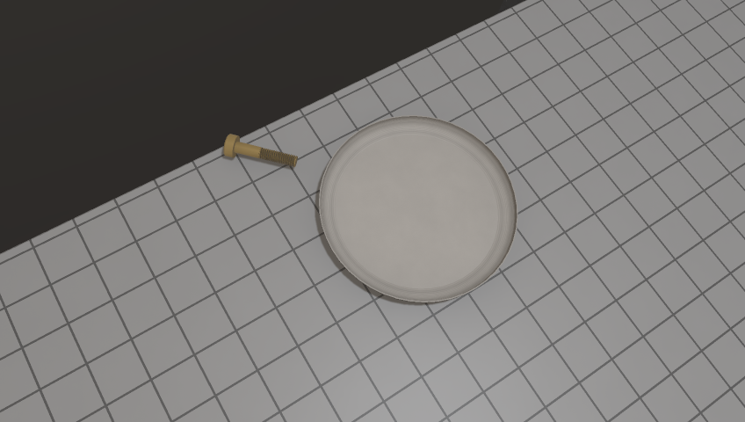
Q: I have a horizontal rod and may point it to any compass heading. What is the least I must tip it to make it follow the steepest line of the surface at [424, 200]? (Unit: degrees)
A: 0°.
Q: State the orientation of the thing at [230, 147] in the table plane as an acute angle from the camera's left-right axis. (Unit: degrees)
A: 13°.
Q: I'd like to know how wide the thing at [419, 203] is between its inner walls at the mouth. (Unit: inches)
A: 8 inches.
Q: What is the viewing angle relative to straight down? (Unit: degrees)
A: 22°.
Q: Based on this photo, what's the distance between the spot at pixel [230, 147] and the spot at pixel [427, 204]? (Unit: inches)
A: 8 inches.
